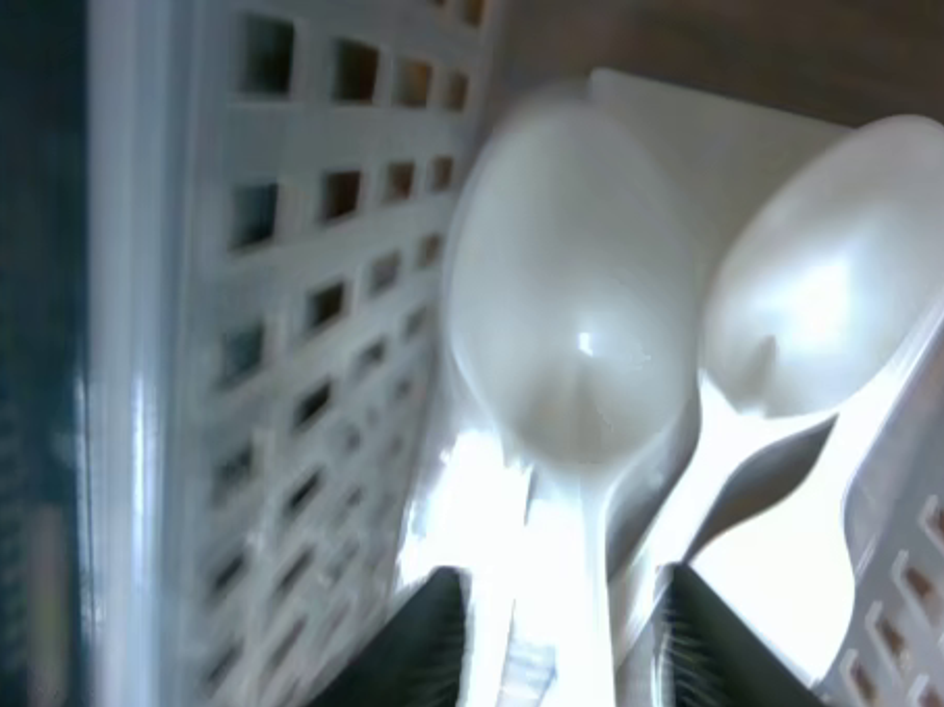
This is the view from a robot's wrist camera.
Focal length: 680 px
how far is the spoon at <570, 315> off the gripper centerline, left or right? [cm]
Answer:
0.3 to the right
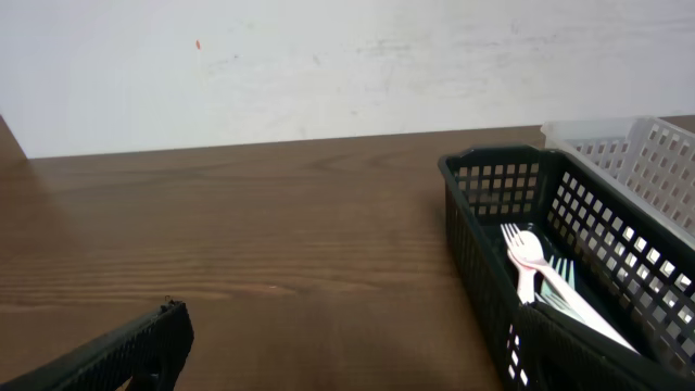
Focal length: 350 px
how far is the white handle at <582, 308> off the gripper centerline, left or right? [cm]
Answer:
18.2 to the right
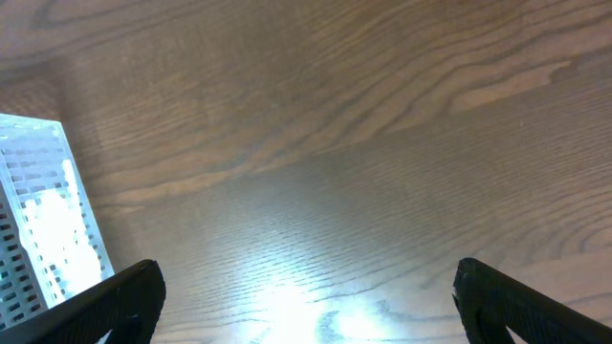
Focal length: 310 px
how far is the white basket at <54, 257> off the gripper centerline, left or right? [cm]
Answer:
25.5 to the left
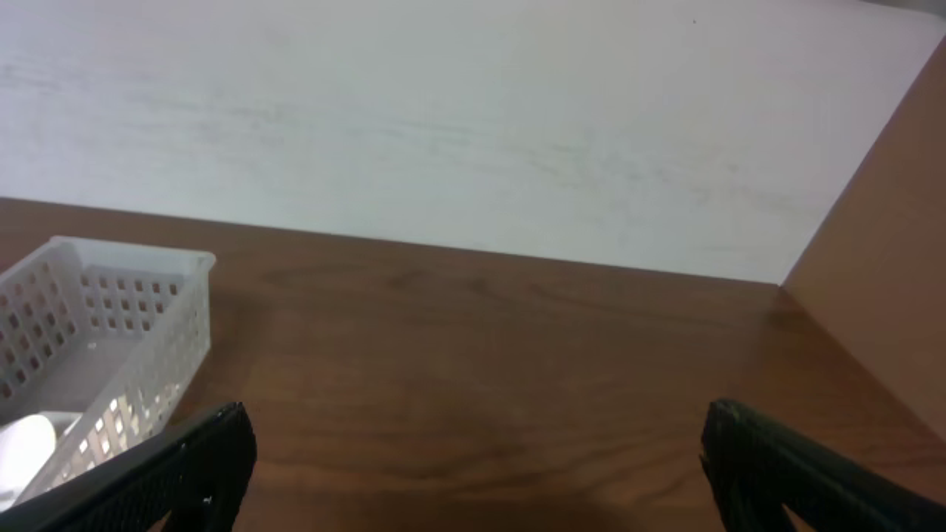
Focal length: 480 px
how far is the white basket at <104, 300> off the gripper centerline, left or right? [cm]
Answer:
29.9 to the left
